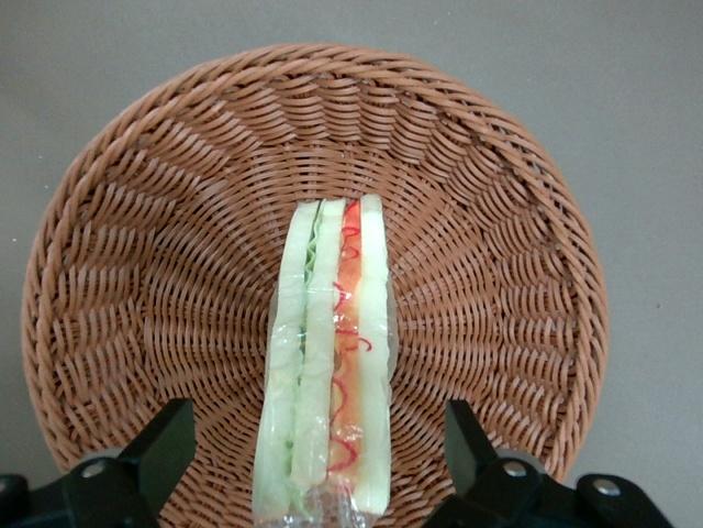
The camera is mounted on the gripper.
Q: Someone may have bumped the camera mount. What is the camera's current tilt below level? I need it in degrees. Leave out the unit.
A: 84
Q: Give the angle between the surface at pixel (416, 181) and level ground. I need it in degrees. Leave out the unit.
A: 22
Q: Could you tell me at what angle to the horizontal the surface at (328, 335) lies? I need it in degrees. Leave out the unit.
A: 43
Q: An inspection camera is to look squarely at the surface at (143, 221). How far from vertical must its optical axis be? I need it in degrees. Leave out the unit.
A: 59
